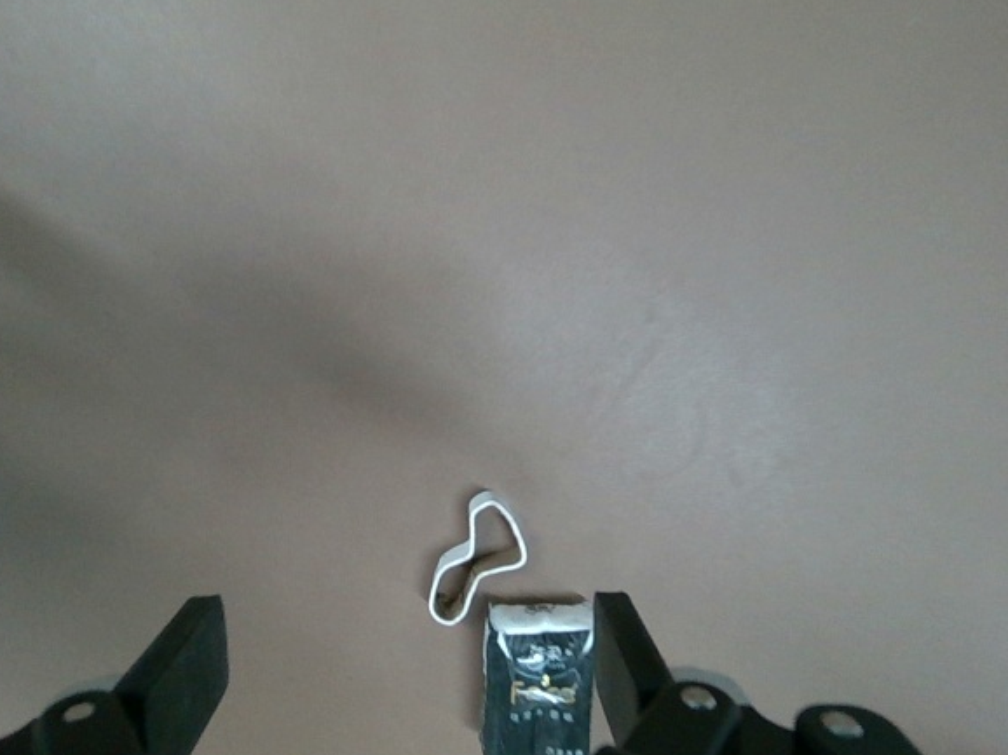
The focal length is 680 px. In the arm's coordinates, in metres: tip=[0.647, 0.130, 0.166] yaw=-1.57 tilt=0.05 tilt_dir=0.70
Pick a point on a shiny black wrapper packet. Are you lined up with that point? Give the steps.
Shiny black wrapper packet: at (534, 705)
Spot straight below the gripper: (439, 461)
Offset right in the image ≈ 0.044 m
Offset up in the image ≈ -0.111 m
Image right, in the arm's axes = (cos(yaw), sin(yaw)) = (cos(-1.57), sin(-1.57)) = (0.001, -1.000)
Image up, in the arm's axes = (-sin(yaw), cos(yaw)) = (1.000, 0.001)
Move = offset right · image right + offset up · image up = 0.044 · (0.001, -1.000) + (-0.111) · (1.000, 0.001) = (-0.111, -0.044) m
Target = tip + move = (0.647, 0.130) + (-0.111, -0.044) = (0.536, 0.086) m
Length of the move = √((-0.111)² + (-0.044)²) = 0.119 m
Lined up (within 0.02 m)? 0.119 ≥ 0.02, so no
